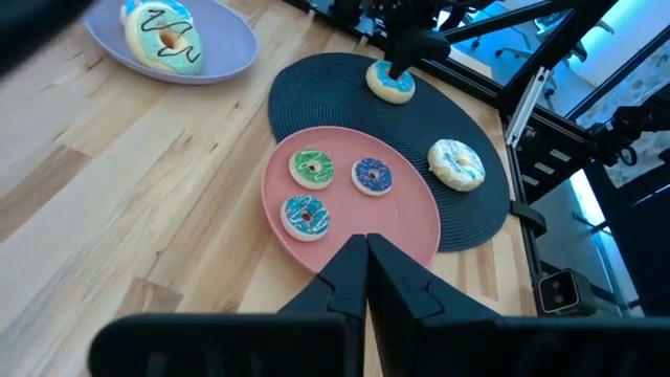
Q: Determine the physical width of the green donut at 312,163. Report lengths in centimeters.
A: 4.4 centimeters
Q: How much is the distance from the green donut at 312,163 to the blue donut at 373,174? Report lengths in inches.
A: 2.9 inches
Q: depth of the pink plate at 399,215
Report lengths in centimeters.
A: 39.0 centimeters
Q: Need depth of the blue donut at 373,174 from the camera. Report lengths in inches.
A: 15.6 inches
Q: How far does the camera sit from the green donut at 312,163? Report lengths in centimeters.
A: 36.9 centimeters
